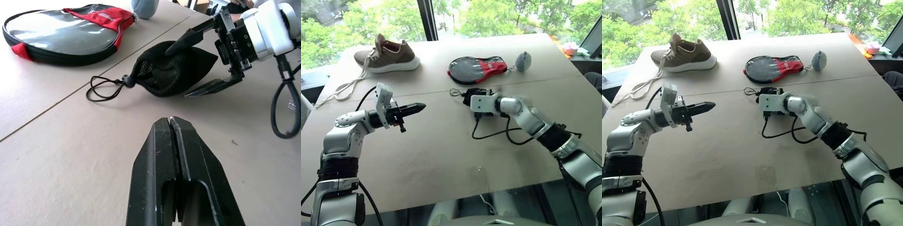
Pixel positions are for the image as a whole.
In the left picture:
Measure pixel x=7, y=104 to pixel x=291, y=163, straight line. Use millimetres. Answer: 331 mm.
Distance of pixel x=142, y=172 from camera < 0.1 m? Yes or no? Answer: Yes.
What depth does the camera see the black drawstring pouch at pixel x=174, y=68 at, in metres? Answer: 0.224 m.
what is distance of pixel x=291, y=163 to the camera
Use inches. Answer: 8.6 in.
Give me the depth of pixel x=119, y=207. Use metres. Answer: 0.149 m.
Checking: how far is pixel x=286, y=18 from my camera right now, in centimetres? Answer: 18.4 cm.
